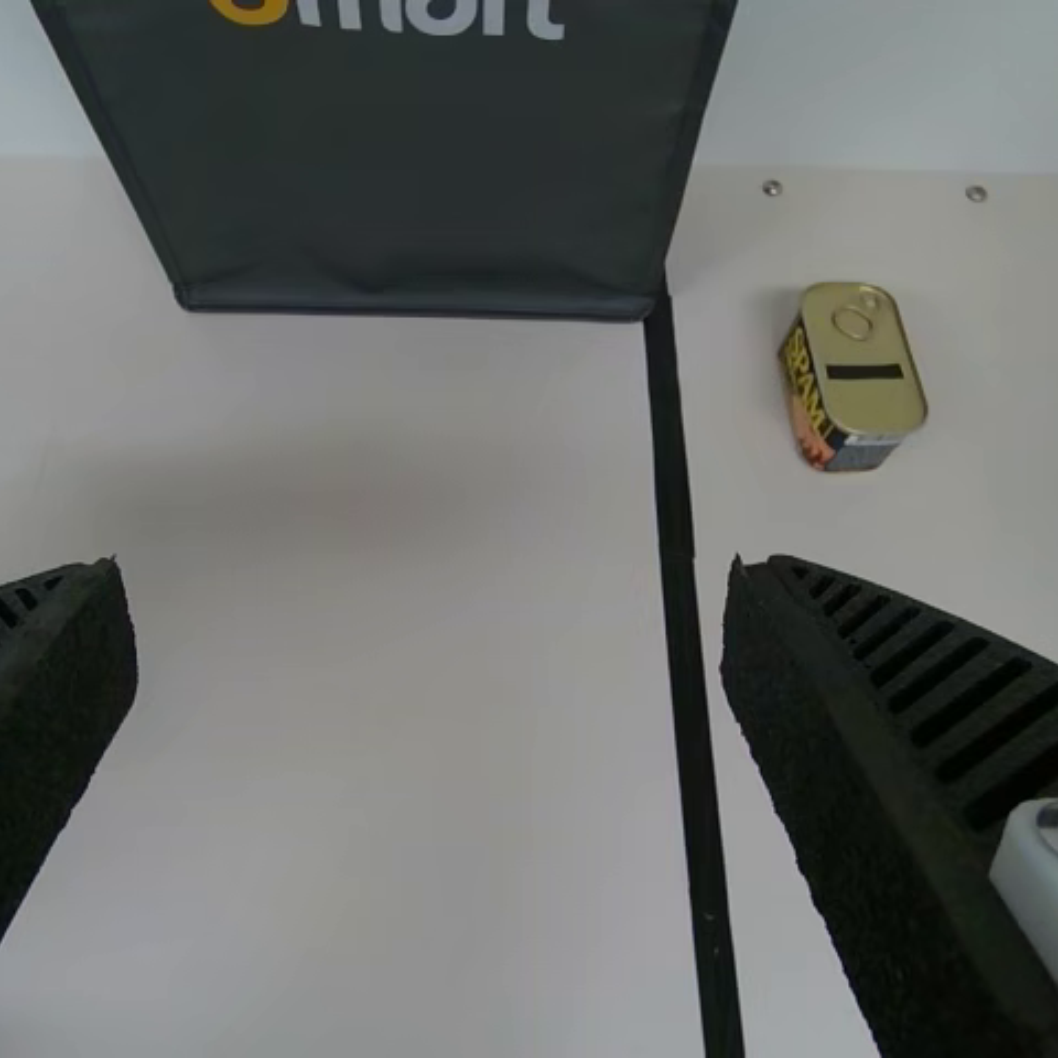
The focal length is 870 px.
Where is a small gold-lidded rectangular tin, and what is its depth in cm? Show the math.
Location: (849, 369)
Endpoints: (821, 286), (875, 465)
Size in the image = sqrt((875 - 821)^2 + (465 - 286)^2) = 187 px
Physical size ≈ 10.6 cm
Depth = focal length * physical size / size in the image = 870 * 10.6 / 187 = 49.3 cm
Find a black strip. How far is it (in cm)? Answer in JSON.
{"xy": [668, 424], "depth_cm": 50.1}
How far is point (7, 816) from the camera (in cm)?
8.2
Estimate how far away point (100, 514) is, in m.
0.470
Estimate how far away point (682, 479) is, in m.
0.486
